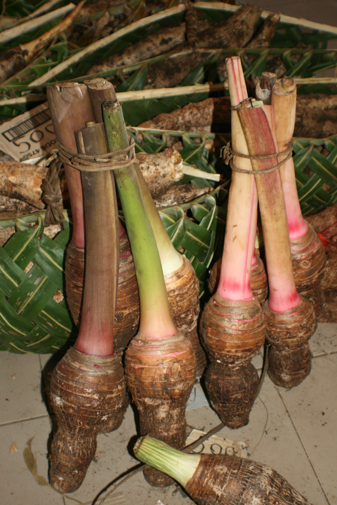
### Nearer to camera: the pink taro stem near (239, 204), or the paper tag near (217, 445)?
It looks like the pink taro stem is nearer.

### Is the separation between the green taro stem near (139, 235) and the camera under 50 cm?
no

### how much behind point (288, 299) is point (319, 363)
By about 16.5 cm.

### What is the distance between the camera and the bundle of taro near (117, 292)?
That's 71.7 cm.

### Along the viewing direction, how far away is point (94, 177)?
63.9 cm, roughly.

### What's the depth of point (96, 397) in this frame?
Roughly 68.8 cm from the viewpoint.

